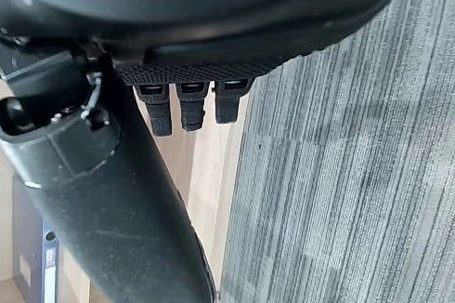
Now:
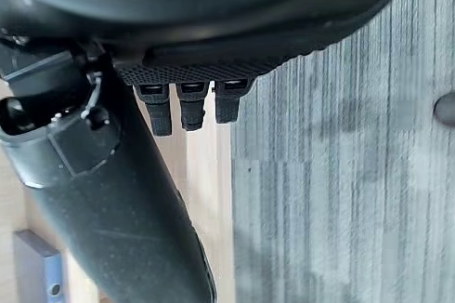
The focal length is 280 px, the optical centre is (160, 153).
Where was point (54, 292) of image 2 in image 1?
[49, 238]
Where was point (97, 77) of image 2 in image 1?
on the gripper
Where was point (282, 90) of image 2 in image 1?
[309, 66]
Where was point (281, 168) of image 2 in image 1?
[293, 148]
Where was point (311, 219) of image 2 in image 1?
[313, 204]
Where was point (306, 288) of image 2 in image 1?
[295, 269]
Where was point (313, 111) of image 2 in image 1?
[338, 92]
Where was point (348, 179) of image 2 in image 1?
[360, 168]
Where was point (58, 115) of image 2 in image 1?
on the gripper
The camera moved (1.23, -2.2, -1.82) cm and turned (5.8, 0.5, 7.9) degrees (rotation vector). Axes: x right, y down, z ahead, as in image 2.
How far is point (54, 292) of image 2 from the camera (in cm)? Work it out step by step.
In image 1: (49, 238)
Lens distortion: small
Without the rotation = (49, 238) rotated by (-5.8, -0.5, -7.9) degrees = (57, 286)
Disparity in y = 286 - 292 = -6 px, too small to triangulate
Estimated depth ≈ 54.5 cm
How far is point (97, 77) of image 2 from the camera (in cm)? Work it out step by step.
In image 1: it moves with the camera, so can't triangulate
Estimated depth ≈ 5.9 cm
